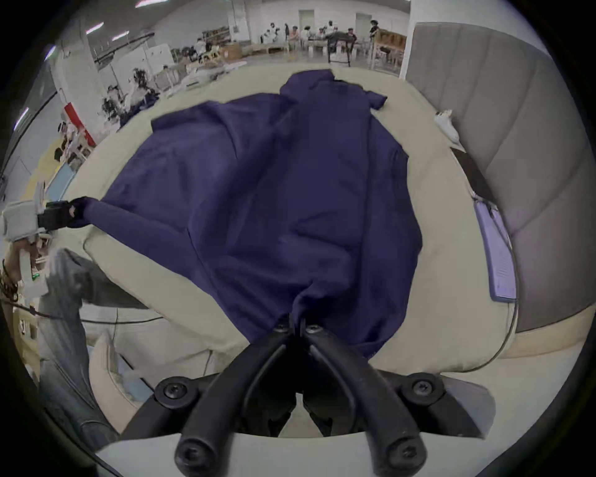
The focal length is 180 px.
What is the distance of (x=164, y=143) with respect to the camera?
0.248 meters

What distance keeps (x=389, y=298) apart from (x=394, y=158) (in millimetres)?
189

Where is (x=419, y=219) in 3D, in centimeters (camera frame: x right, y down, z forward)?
(14.6, -2.4, 18.0)

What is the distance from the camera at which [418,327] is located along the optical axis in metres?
0.137

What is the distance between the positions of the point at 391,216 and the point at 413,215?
3.7 centimetres

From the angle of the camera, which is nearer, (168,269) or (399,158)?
(168,269)

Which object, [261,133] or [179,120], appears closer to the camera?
[261,133]

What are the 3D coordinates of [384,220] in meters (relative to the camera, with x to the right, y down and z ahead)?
(0.092, -0.020, 0.173)

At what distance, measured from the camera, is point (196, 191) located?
0.658 ft

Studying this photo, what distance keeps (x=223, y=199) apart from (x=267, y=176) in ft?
0.194

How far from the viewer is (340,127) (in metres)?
0.232

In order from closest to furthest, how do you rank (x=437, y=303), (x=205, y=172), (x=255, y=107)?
1. (x=437, y=303)
2. (x=205, y=172)
3. (x=255, y=107)

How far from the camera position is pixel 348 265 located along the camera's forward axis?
6.06 inches

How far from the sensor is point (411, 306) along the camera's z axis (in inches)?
5.71

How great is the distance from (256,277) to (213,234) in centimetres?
6.6

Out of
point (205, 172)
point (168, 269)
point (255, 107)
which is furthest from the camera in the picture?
point (255, 107)

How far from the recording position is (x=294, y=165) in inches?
8.22

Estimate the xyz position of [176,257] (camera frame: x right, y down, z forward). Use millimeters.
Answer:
(-139, 21, 171)

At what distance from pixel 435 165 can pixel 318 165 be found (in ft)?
0.702

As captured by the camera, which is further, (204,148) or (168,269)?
(204,148)

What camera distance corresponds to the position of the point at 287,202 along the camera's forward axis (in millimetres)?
189

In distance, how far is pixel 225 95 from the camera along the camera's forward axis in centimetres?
39.3

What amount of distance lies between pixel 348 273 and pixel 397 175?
152mm
